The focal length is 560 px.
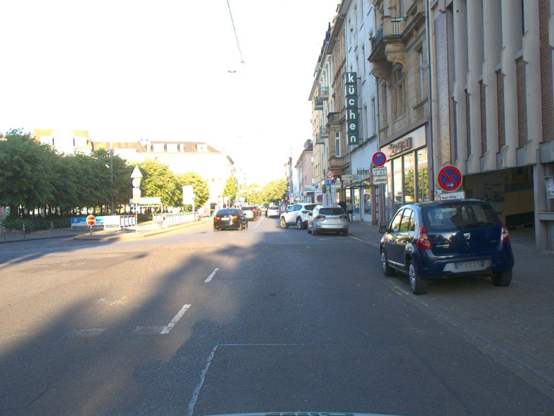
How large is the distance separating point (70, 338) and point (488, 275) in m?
6.92

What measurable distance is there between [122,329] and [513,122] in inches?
474

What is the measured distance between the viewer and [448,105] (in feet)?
66.5

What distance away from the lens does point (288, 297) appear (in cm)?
937

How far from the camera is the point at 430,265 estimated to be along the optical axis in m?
9.27

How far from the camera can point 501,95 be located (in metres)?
16.2

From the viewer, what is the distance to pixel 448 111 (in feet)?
66.8

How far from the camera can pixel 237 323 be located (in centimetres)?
731

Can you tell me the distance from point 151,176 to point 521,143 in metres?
63.0

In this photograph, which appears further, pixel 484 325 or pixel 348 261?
pixel 348 261

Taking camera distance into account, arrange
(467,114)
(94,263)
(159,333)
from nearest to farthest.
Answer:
(159,333) < (94,263) < (467,114)

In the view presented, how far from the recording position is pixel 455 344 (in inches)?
248

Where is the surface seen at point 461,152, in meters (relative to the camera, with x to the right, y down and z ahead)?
(6.25, -1.79, 18.92)

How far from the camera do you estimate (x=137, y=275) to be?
1295 centimetres

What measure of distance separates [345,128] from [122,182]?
29.2 m

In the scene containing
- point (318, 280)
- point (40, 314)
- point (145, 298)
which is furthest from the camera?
point (318, 280)

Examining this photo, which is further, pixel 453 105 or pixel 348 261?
pixel 453 105

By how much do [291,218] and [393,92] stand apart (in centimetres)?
1199

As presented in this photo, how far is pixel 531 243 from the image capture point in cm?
1579

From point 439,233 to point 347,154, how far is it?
3736cm

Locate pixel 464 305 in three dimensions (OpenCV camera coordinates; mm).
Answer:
(2792, 1384, 8314)

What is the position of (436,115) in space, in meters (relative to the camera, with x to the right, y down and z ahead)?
(6.23, -3.45, 21.77)

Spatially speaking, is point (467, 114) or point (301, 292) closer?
point (301, 292)
